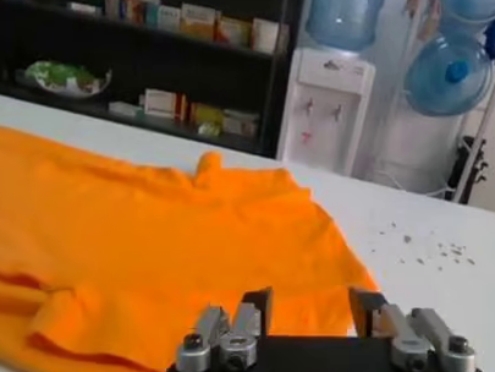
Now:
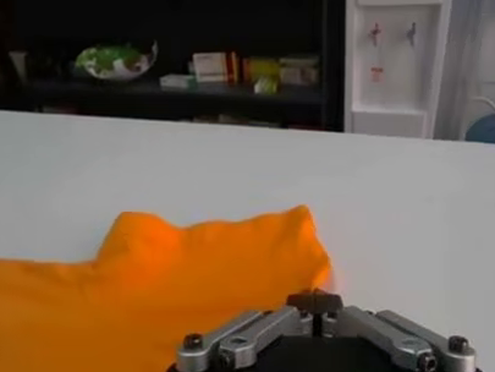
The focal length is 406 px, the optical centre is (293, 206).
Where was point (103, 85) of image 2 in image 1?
[50, 97]
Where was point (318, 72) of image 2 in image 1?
[257, 127]
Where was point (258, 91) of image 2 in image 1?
[201, 132]
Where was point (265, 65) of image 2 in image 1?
[211, 112]
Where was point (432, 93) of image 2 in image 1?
[347, 161]
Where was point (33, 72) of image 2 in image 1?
out of view
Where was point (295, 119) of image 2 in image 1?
hidden
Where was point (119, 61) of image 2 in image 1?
[72, 79]
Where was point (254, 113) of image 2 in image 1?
hidden
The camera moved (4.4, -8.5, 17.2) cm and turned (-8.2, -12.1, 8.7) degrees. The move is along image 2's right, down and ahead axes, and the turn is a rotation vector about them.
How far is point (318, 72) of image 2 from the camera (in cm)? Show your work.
Same point in image 1: (257, 127)
Lens distortion: small
With the camera's turn undone = (257, 127) rotated by (8.2, 12.1, -8.7) degrees = (327, 65)
Shift in x = 327 - 318 = 9 px, too small to triangulate
Depth by eye ≈ 154.9 cm
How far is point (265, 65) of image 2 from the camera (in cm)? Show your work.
Same point in image 1: (211, 112)
Lens distortion: small
With the camera's turn undone = (211, 112) rotated by (8.2, 12.1, -8.7) degrees = (278, 59)
Shift in x = 278 - 265 = 13 px
Pixels from centre = 278 - 293 = -15 px
Depth = (focal length * move right - pixels from centre * move ahead) / shift = (406 * 4.4 - (-15) * 17.2) / 13 = (1786.4 - (-258)) / 13 = 2044.4 / 13 = 157.3 cm
